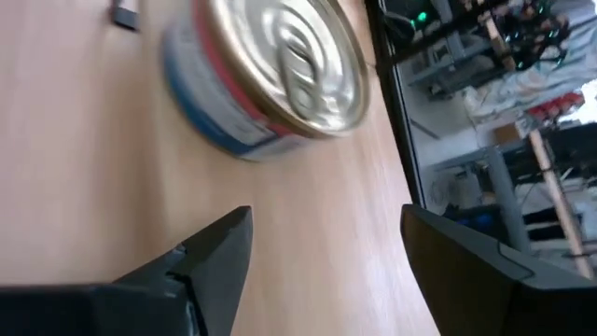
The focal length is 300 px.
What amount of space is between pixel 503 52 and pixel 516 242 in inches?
65.59

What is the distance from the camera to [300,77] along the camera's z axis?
11.1cm

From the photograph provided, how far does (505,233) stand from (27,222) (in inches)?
103.42

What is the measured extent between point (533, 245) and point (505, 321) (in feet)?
9.54

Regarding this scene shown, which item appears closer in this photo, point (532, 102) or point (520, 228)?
point (520, 228)

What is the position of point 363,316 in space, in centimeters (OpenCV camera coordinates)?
(3.6, 7.9, 16.1)

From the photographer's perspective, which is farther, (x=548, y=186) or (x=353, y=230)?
(x=548, y=186)

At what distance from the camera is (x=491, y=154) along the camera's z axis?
2565 millimetres

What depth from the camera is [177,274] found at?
60 millimetres

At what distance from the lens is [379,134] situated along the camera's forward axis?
23.5cm

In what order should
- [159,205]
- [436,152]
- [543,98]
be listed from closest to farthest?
1. [159,205]
2. [436,152]
3. [543,98]

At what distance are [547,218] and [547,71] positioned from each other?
8.741 feet

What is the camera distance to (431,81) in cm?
325.9

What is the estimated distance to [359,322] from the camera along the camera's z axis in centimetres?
15.7

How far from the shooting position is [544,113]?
3.91 metres

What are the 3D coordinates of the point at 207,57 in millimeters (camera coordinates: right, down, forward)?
(-28, -35, 95)

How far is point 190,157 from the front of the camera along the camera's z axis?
0.12 meters
